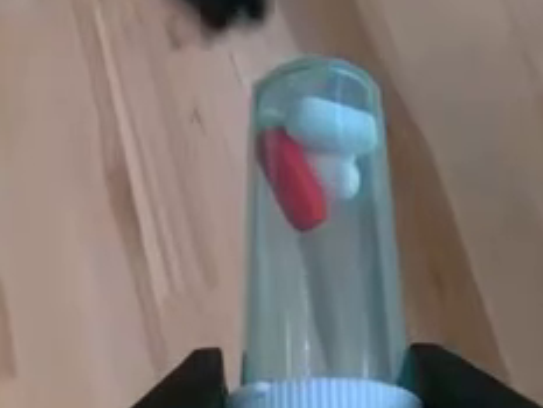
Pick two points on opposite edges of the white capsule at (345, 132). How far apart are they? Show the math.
Real size ≈ 1.3 cm
Endpoints: (289, 115), (376, 142)
Size in the image = √((376 - 289)² + (142 - 115)²) = 91 px
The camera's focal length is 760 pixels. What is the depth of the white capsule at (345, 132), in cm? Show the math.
Depth = focal length × real size / size in the image = 760 × 1.3 / 91 = 10.9 cm
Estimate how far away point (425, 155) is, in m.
0.421
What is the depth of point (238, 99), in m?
0.456
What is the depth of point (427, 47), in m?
0.435
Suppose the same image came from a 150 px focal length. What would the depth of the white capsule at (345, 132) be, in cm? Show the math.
Depth = focal length × real size / size in the image = 150 × 1.3 / 91 = 2.1 cm
